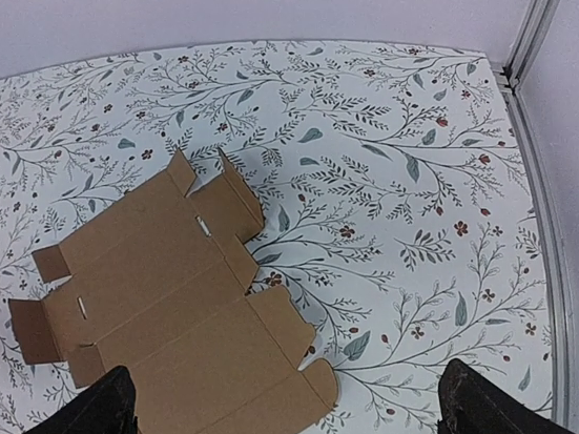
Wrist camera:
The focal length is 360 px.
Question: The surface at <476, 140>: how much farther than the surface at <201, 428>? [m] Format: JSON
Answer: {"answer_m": 0.113}

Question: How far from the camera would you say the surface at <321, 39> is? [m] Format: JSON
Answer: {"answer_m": 0.519}

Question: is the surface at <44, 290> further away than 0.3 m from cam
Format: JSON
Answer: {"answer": true}

